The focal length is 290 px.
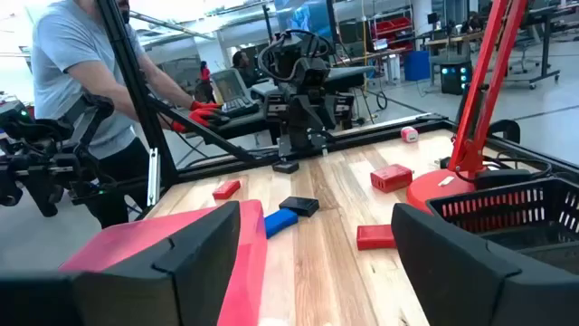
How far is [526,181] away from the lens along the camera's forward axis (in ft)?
1.207

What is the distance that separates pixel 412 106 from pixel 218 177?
14.974 feet

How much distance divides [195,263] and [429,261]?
63 millimetres

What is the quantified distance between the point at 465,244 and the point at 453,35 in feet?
20.341

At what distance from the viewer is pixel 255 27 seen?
193.62 inches

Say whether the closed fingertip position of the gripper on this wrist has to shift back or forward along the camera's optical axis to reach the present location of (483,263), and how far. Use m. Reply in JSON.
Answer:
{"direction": "back", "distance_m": 0.047}

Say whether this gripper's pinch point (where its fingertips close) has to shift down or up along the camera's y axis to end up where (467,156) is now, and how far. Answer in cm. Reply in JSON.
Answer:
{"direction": "up", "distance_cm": 3.0}

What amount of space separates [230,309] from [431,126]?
0.680 meters

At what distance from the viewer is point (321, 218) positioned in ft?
1.551

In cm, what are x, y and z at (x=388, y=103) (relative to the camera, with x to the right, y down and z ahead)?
(173.0, -107.2, 515.4)

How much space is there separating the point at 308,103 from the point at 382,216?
0.238 m

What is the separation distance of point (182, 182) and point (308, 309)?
582mm

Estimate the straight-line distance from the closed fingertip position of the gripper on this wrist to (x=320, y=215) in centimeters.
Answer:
38.0

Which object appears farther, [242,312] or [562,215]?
[562,215]

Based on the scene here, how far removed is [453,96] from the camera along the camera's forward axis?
187.12 inches

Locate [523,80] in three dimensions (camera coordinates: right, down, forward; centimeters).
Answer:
(351.7, -127.4, 438.2)

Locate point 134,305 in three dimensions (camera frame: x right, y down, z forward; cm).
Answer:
(-2.5, 2.3, 4.7)

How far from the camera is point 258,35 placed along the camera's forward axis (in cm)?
497.2

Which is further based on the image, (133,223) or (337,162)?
(337,162)

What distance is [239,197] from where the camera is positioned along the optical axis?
61.9cm

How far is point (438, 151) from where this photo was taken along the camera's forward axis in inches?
24.37

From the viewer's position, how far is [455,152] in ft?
1.301

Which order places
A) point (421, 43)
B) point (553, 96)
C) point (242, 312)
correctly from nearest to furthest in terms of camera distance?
1. point (242, 312)
2. point (553, 96)
3. point (421, 43)

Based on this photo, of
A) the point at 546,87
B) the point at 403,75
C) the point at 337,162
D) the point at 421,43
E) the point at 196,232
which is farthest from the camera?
the point at 403,75

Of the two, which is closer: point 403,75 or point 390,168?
point 390,168

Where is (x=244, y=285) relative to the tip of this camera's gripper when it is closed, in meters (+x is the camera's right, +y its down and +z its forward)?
(-0.054, 0.096, 0.167)

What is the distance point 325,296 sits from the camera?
0.320 metres
